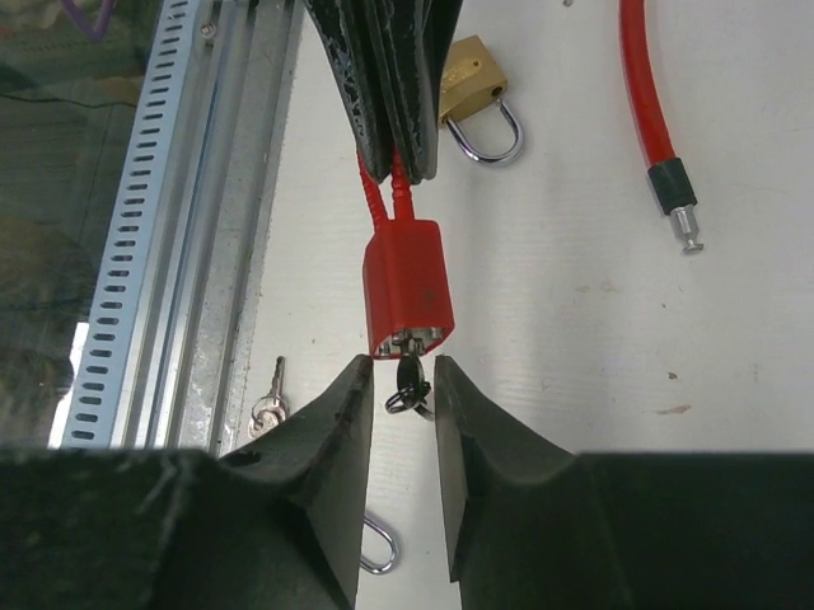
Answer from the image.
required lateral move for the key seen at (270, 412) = left
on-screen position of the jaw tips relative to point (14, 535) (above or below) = above
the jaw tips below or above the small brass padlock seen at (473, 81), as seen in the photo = below
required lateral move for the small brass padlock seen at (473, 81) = right
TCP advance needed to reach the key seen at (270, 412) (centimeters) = 5.1
